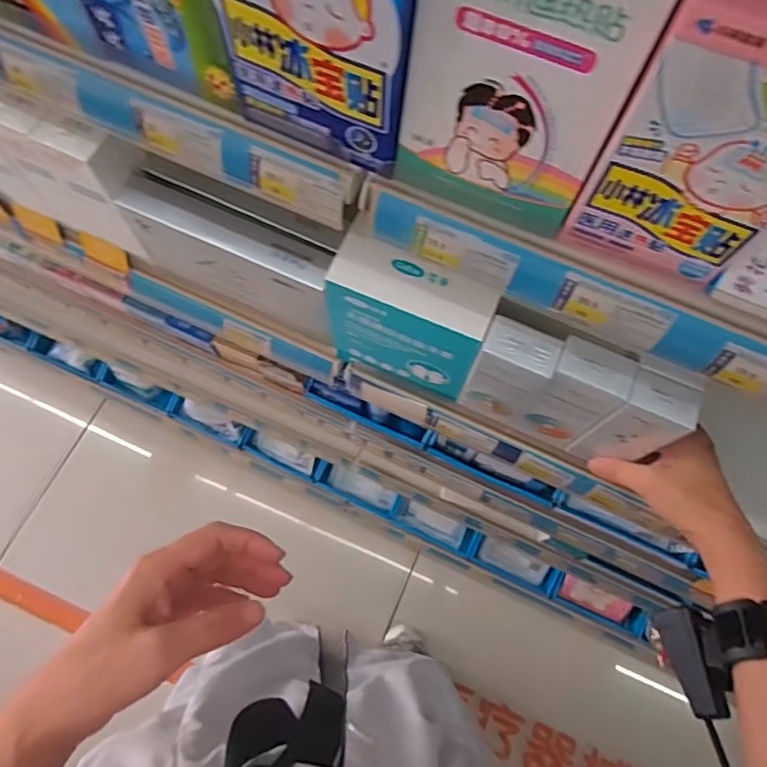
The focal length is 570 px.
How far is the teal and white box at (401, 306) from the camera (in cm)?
45.9
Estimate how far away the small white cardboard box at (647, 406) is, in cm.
43.2
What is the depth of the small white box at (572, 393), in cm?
44.2
